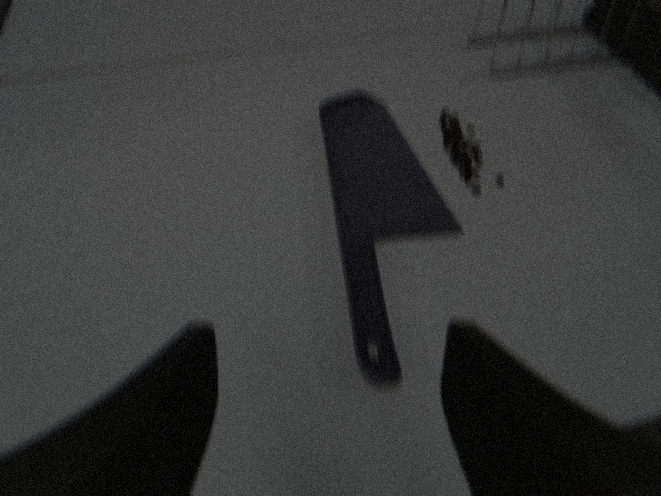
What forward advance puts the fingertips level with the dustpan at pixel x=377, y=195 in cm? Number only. 36.8
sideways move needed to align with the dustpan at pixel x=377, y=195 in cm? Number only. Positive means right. 5.3
